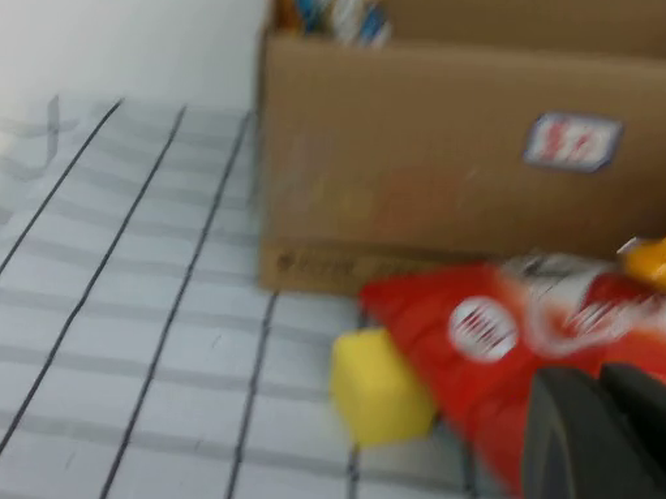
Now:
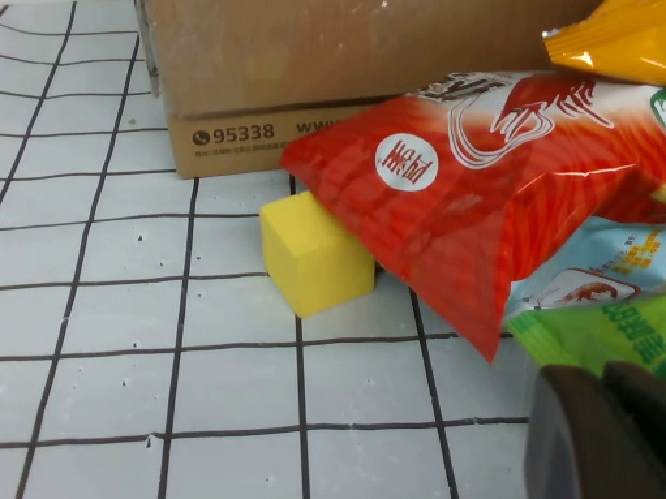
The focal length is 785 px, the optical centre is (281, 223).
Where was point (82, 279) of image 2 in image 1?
[160, 364]
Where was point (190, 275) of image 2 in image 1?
[258, 380]
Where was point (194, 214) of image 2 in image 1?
[269, 323]
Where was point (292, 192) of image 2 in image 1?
[363, 324]
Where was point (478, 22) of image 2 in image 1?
[560, 208]
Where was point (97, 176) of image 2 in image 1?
[184, 270]
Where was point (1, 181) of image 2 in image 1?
[99, 258]
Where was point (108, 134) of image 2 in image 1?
[198, 232]
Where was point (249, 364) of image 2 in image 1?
[302, 482]
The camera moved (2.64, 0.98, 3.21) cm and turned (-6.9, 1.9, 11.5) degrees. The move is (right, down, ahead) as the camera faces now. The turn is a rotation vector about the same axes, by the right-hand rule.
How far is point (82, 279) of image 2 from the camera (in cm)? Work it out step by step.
In image 1: (160, 364)
Lens distortion: small
With the camera's turn undone = (160, 364) rotated by (6.9, -1.9, -11.5) degrees = (156, 293)
Disparity in x = 156 - 82 = 74 px
Pixels from centre = 156 - 281 = -125 px
Depth = (focal length * move right - pixels from centre * move ahead) / disparity = (785 * 2.64 - (-125) * 3.21) / 74 = (2072.4 - (-401.25)) / 74 = 2473.65 / 74 = 33.4 cm
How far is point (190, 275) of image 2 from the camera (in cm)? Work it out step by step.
In image 1: (258, 380)
Lens distortion: small
With the camera's turn undone = (258, 380) rotated by (6.9, -1.9, -11.5) degrees = (255, 288)
Disparity in x = 255 - 190 = 65 px
Pixels from centre = 255 - 281 = -26 px
Depth = (focal length * move right - pixels from centre * move ahead) / disparity = (785 * 2.64 - (-26) * 3.21) / 65 = (2072.4 - (-83.46)) / 65 = 2155.86 / 65 = 33.2 cm
